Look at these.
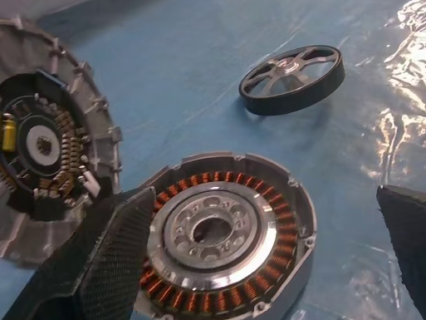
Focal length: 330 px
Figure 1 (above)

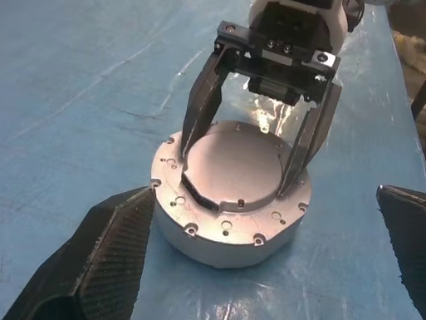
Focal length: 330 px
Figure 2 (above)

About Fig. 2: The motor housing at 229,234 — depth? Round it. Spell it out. Six inches.
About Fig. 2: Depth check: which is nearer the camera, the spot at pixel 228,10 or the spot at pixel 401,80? The spot at pixel 401,80.
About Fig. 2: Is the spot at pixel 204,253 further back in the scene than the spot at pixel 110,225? Yes.
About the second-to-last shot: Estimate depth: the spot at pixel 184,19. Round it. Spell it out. Eighteen inches.
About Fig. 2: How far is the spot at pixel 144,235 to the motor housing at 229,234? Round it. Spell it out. Three inches.
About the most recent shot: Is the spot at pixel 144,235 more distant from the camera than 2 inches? Yes.
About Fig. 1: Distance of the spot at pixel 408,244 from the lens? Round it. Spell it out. Three inches.
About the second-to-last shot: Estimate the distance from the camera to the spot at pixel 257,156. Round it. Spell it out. Seven inches.
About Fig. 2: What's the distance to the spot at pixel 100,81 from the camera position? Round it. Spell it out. Twelve inches.
